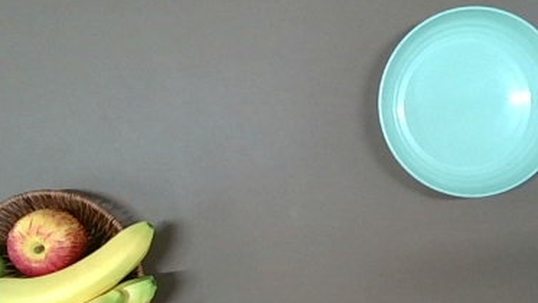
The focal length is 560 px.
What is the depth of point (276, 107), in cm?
61.5
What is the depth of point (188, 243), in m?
0.63
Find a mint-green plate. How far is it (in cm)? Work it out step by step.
Position in the image: (473, 91)
Endpoints: (473, 6), (473, 196)
Apparent size = 196 - 6 = 190 px
True size ≈ 19.9 cm
Depth = focal length × true size / apparent size = 560 × 19.9 / 190 = 58.7 cm
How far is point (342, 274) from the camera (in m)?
0.63
